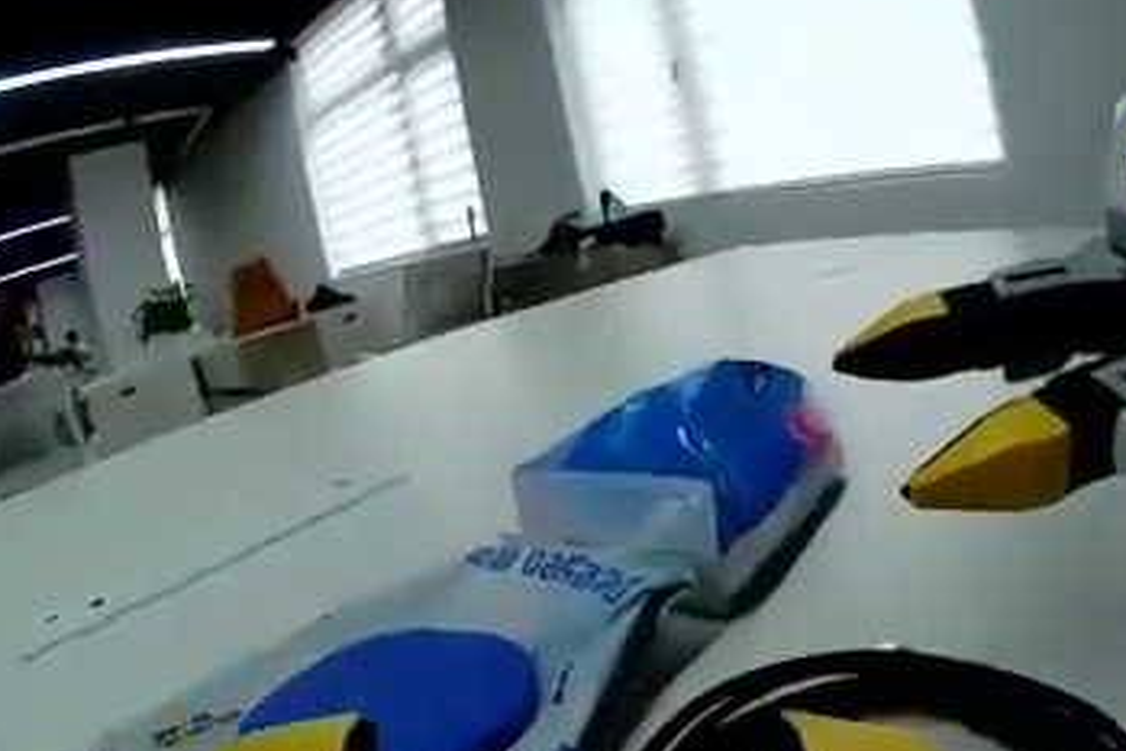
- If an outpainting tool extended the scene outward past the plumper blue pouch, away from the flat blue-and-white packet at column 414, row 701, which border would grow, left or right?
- Right
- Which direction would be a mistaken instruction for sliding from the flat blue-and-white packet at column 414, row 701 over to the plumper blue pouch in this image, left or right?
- Left
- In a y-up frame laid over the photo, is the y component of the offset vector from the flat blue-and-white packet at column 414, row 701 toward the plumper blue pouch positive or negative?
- Positive
